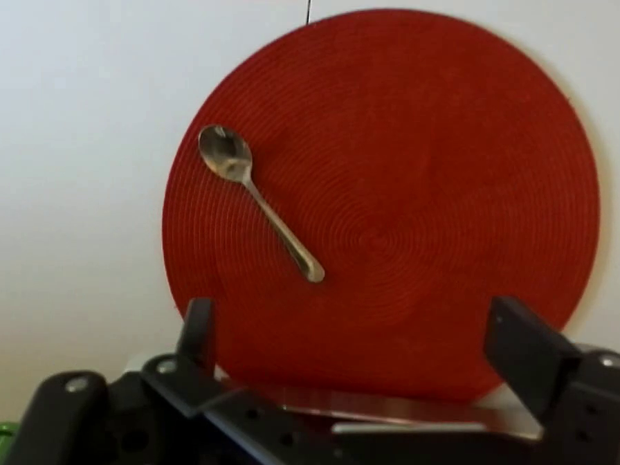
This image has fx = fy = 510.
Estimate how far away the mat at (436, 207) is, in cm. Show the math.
Actual size ~ 36.7 cm
Edges: (168, 180), (599, 224)
Size in the image = sqrt((599 - 168)**2 + (224 - 180)**2) = 433 px
Depth = focal length * actual size / size in the image = 510 * 36.7 / 433 = 43.2 cm
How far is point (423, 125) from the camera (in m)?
0.415
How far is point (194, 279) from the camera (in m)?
0.461
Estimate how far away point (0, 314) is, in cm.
48.3
